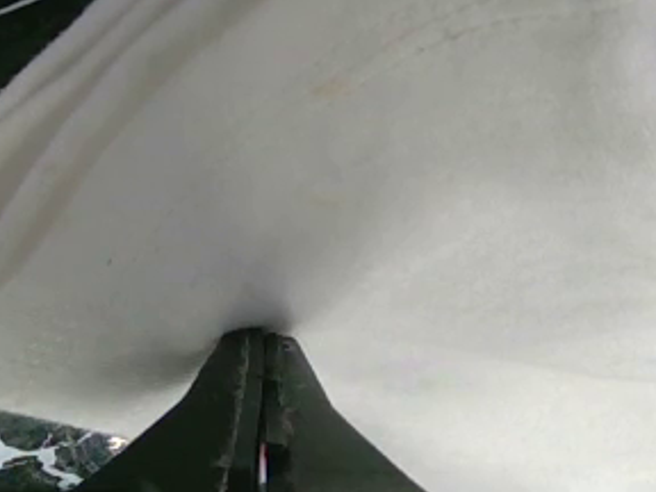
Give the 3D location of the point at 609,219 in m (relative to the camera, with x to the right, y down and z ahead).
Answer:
(0.044, -0.004, 0.141)

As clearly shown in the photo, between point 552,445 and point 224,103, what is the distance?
128 millimetres

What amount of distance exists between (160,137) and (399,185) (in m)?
0.036

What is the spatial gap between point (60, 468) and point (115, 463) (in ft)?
0.296

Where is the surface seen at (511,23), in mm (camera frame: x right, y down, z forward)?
(23, -28, 111)

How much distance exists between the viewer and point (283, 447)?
92 mm

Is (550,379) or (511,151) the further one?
(550,379)

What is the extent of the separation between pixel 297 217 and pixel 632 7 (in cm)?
5.2

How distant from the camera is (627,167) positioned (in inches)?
5.28

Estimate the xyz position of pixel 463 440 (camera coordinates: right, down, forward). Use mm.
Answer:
(28, 41, 191)

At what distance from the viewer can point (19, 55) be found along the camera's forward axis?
97mm

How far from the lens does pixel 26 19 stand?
94 millimetres

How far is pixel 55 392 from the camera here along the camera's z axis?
14.1 cm

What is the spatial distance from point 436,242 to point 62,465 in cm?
8.5

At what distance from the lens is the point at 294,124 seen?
0.374ft

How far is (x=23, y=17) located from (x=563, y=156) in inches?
3.01

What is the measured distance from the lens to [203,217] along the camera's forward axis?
0.400ft

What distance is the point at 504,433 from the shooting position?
19.3 centimetres

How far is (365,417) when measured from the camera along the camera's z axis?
17.4 centimetres
